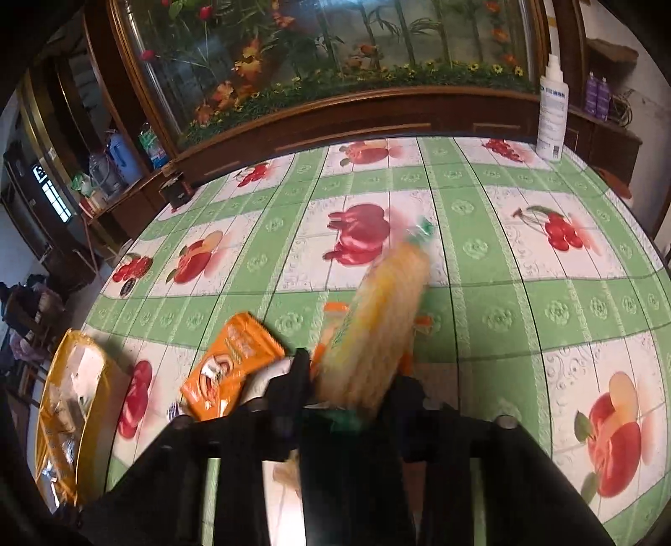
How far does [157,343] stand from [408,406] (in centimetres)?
25.1

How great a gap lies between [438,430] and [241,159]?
4.181 feet

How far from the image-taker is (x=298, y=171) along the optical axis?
359 mm

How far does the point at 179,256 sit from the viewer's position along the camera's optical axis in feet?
0.98

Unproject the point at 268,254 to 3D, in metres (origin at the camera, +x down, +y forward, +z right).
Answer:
(-0.035, 0.250, -0.074)

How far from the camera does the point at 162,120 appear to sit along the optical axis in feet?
2.83

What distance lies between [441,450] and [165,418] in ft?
0.69

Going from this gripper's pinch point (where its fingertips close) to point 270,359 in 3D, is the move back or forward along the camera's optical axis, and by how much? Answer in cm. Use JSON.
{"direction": "forward", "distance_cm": 2.7}

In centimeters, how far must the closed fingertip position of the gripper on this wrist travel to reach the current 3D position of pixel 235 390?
7.8

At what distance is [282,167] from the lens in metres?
0.38

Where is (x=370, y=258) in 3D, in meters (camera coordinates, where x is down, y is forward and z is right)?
(-0.025, 0.213, 0.024)

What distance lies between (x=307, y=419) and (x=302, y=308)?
4.71 inches

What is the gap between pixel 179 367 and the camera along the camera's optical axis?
18.7 centimetres

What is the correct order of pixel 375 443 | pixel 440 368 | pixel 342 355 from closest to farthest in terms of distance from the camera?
pixel 375 443 < pixel 342 355 < pixel 440 368

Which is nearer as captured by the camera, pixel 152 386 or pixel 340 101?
pixel 152 386

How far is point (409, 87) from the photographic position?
75.8 centimetres

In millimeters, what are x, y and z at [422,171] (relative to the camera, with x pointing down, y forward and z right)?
(-146, 287, 99)

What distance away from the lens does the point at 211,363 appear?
0.17 m

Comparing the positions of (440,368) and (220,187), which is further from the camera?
(220,187)

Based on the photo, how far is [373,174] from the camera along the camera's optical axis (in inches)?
11.94

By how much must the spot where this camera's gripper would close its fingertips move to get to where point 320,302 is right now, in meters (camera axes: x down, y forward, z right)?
(-0.027, 0.068, -0.018)

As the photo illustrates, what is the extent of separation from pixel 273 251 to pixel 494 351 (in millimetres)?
213

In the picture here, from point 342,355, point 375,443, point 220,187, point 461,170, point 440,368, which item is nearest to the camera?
point 375,443

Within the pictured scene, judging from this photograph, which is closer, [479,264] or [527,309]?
[527,309]

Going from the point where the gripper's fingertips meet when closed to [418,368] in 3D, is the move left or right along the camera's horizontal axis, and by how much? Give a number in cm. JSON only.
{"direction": "right", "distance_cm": 4.5}

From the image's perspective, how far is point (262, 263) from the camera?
24.4 centimetres

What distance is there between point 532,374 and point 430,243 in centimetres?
13.4
